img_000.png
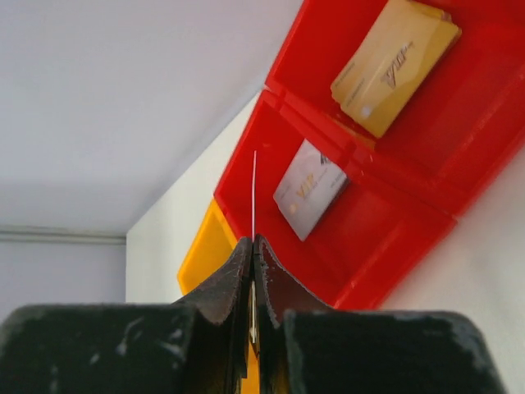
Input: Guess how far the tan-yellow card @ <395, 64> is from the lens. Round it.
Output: About 24 centimeters
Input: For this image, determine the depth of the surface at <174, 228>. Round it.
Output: About 61 centimeters
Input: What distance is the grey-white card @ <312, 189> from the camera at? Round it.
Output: About 30 centimeters
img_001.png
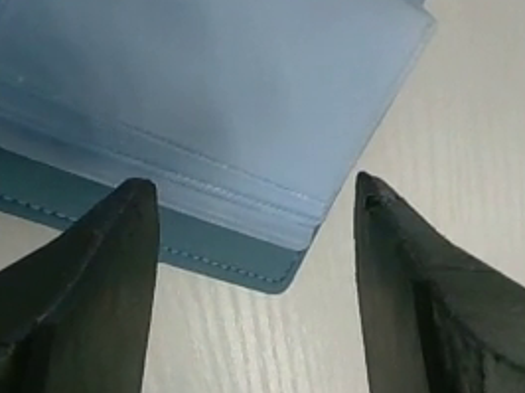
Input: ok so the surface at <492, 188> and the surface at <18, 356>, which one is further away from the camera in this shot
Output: The surface at <492, 188>
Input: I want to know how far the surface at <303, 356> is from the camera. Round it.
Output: About 22 centimeters
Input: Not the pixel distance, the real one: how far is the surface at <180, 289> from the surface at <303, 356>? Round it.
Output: About 5 centimeters
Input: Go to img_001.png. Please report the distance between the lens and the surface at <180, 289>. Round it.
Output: About 19 centimeters
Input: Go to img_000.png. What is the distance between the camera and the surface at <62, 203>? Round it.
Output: About 69 centimeters
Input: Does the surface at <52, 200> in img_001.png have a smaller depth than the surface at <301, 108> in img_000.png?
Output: Yep
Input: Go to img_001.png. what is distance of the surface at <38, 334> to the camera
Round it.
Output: About 8 centimeters
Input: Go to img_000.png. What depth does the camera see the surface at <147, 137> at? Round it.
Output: About 51 centimeters
